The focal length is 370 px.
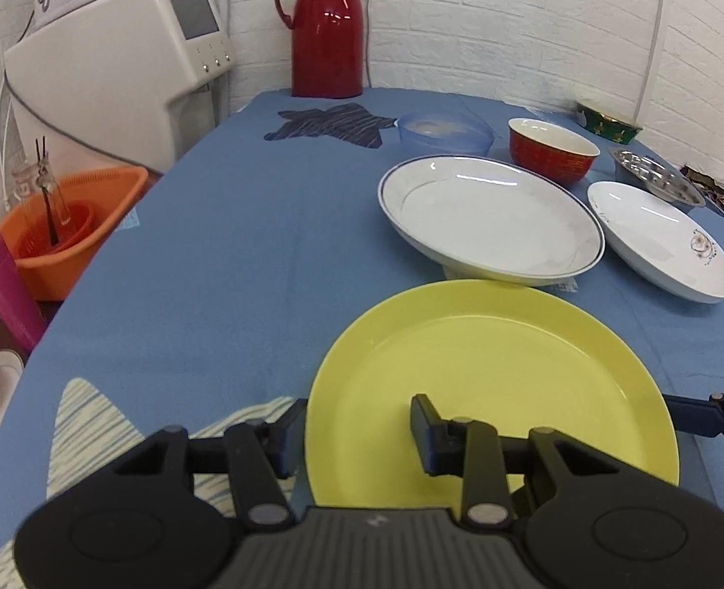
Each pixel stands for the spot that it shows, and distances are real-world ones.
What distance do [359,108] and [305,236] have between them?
1.251 feet

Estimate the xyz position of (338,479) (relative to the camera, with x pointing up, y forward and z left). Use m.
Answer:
(-0.072, 0.133, 0.010)

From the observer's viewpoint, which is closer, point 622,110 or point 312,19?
point 312,19

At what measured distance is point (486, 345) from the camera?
181mm

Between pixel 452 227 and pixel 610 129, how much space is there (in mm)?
596

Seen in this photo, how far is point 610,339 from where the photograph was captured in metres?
0.169

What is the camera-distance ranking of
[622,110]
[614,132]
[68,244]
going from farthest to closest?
[622,110] → [614,132] → [68,244]

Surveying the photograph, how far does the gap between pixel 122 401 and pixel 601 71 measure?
3.265 ft

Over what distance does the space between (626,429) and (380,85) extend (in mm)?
760

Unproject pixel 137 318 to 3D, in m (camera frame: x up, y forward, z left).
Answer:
(-0.014, 0.207, 0.142)

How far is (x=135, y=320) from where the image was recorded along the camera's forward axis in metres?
0.205

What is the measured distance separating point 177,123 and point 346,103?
300 mm

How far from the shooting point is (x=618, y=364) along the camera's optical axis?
16.3 centimetres

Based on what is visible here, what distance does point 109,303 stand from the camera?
0.216 meters

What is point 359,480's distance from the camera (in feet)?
0.437

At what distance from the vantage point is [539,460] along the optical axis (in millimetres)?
76

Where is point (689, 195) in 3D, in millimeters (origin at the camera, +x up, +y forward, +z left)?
(137, 331, -418)

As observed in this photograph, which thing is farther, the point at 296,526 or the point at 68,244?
the point at 68,244

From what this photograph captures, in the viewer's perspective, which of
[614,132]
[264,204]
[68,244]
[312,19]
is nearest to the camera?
[264,204]

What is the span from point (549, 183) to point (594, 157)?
8.8 cm

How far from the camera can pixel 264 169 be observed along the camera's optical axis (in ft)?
1.193

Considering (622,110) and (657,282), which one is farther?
(622,110)

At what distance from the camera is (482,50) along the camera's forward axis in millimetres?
633
